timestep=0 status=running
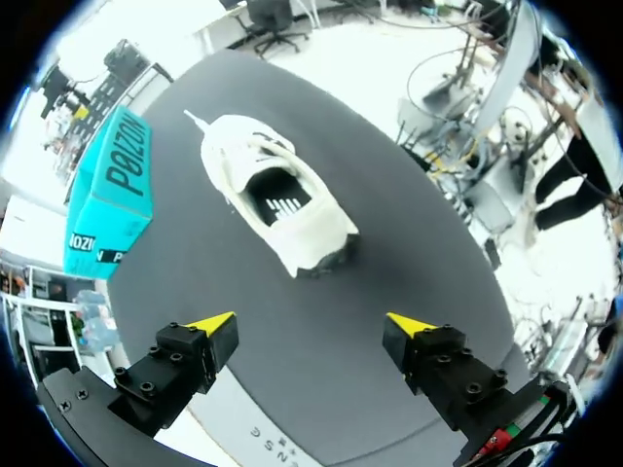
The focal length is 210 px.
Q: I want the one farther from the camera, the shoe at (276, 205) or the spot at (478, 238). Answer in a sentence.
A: Between the shoe at (276, 205) and the spot at (478, 238), the more distant from the lens is the spot at (478, 238).
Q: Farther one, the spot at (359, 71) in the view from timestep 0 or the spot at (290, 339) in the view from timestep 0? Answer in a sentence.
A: Of the pair the spot at (359, 71) in the view from timestep 0 and the spot at (290, 339) in the view from timestep 0, the one farther out is the spot at (359, 71) in the view from timestep 0.
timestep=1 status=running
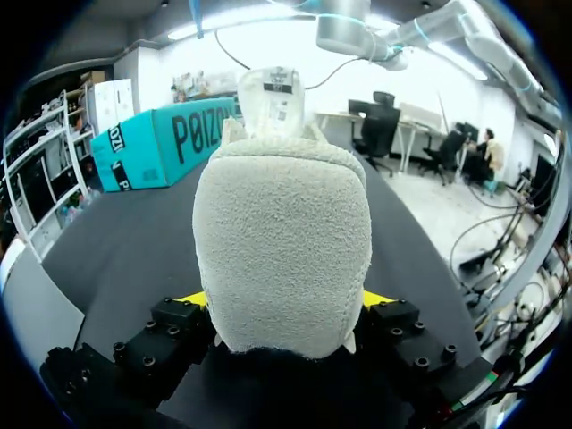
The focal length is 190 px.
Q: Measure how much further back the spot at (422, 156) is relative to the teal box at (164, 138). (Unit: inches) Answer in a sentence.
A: Seen from the camera, the spot at (422, 156) lies further off than the teal box at (164, 138) by about 101.4 inches.
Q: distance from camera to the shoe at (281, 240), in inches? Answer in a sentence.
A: The scene depth at the shoe at (281, 240) is 2.4 inches.
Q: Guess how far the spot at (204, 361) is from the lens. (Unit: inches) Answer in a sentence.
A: From the lens, the spot at (204, 361) is about 3.5 inches away.
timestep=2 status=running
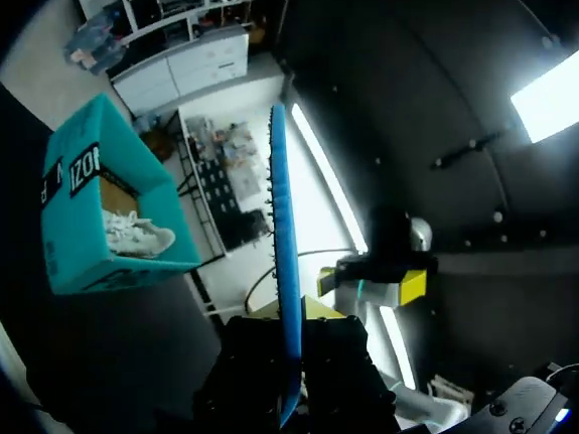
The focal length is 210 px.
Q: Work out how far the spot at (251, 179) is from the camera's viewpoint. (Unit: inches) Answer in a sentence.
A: The spot at (251, 179) is at a depth of 112.3 inches.
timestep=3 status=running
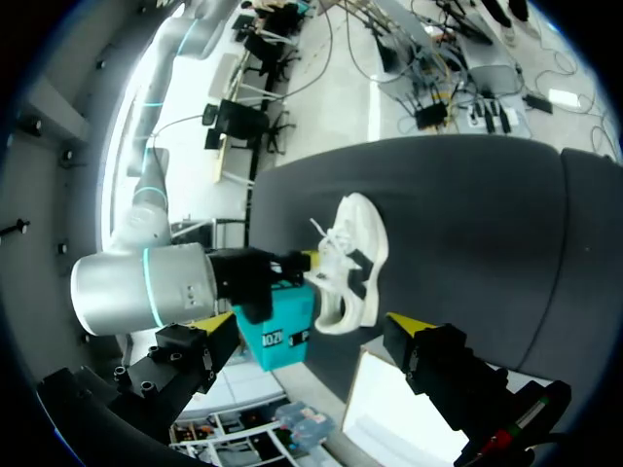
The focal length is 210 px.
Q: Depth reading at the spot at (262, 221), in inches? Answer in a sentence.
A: The distance between the lens and the spot at (262, 221) is 37.2 inches.
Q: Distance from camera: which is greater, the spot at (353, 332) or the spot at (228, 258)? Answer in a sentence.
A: Of the spot at (353, 332) and the spot at (228, 258), the one farther from the camera is the spot at (353, 332).
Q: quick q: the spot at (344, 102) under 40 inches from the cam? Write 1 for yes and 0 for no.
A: 0
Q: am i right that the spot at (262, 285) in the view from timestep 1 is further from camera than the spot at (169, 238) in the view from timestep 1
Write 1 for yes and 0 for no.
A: 0
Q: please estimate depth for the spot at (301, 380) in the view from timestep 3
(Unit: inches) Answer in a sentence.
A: The spot at (301, 380) in the view from timestep 3 sits 84.1 inches from the camera.
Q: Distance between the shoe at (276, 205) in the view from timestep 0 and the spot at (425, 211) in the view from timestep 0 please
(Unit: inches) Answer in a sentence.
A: A string stretched from the shoe at (276, 205) in the view from timestep 0 to the spot at (425, 211) in the view from timestep 0 would measure 7.1 inches.
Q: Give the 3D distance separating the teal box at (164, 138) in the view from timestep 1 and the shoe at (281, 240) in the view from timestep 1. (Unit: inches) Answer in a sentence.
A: The straight-line distance between the teal box at (164, 138) in the view from timestep 1 and the shoe at (281, 240) in the view from timestep 1 is 13.7 inches.
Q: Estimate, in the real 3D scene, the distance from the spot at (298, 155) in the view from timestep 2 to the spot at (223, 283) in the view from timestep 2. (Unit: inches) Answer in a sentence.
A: The straight-line distance between the spot at (298, 155) in the view from timestep 2 and the spot at (223, 283) in the view from timestep 2 is 92.4 inches.
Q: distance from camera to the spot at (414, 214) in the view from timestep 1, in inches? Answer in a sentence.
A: The spot at (414, 214) in the view from timestep 1 lies at roughly 61.5 inches from the camera.
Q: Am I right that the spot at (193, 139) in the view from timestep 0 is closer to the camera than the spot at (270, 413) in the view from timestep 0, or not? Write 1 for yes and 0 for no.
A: 0
